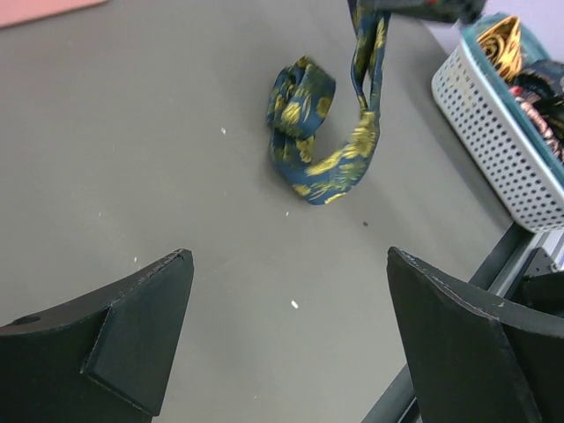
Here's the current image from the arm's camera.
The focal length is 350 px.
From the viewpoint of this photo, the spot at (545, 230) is 510 millimetres away.
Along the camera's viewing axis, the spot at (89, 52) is 320 millimetres out.
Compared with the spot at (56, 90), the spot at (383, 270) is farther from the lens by 89 millimetres.
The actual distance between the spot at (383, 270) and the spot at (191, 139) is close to 247 millimetres.
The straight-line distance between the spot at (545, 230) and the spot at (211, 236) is 499 millimetres.
